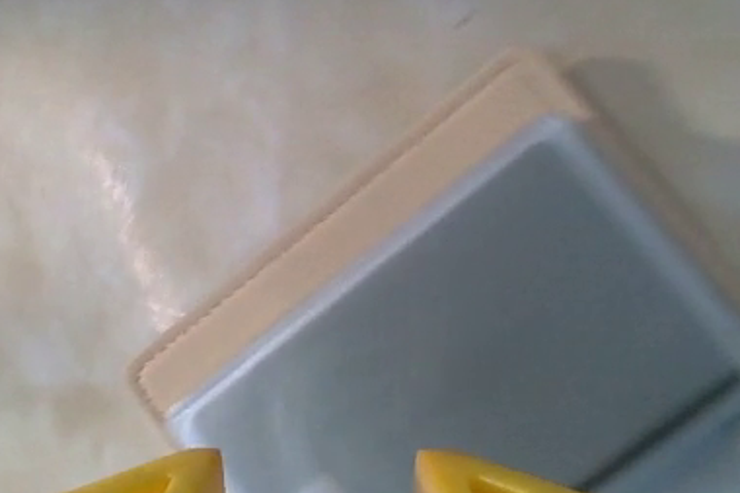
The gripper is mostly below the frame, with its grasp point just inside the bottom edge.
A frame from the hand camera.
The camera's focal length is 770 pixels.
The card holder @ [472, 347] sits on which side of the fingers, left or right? Right
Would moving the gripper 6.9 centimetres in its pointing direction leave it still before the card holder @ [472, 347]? Nope
